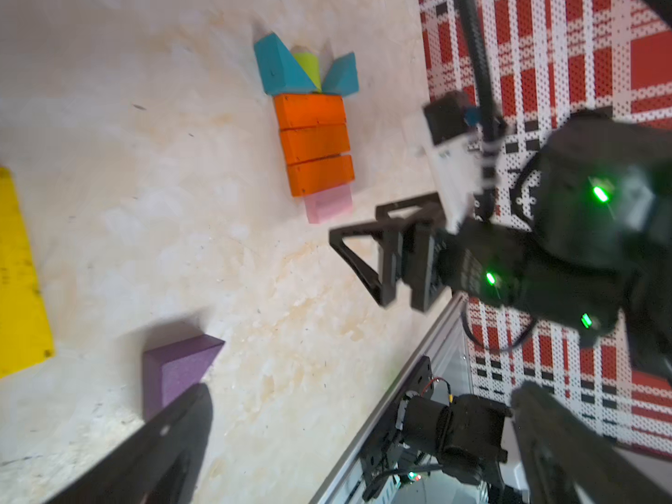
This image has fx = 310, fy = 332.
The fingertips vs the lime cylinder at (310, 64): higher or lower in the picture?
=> The fingertips are lower in the picture.
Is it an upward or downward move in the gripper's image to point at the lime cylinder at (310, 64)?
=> Up, in the image.
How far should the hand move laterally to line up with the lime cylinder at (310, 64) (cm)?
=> My estimate is 4.9 cm left.
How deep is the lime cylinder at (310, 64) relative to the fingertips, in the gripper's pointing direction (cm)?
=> 27.3 cm more.
